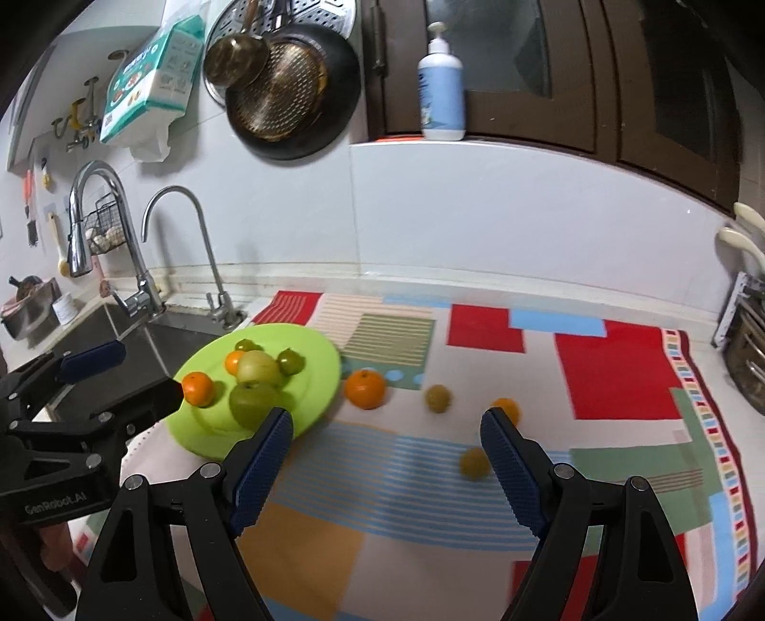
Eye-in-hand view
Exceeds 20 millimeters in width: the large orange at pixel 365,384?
yes

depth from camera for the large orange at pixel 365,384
27.7 centimeters

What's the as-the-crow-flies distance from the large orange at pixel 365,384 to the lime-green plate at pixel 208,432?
17.2 centimeters

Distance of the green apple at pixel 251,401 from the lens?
23.9 centimeters

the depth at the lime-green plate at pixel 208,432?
24.8 centimeters

